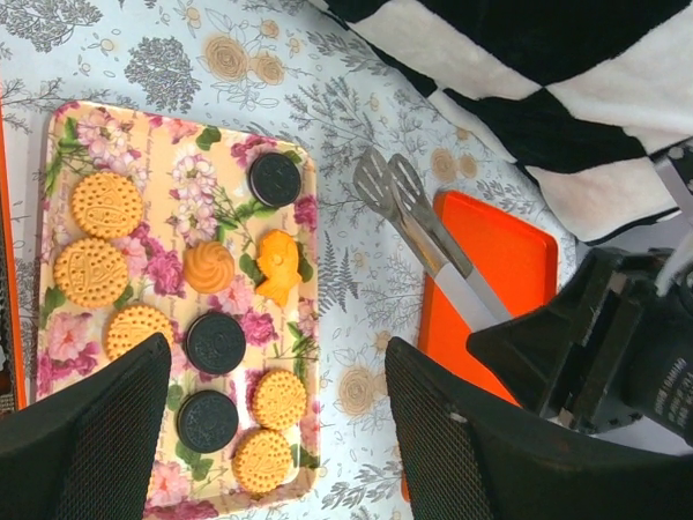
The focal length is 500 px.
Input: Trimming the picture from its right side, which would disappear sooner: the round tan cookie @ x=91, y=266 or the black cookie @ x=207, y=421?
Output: the black cookie
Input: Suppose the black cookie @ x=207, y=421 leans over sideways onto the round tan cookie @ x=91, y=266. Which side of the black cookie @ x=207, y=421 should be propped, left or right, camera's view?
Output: left
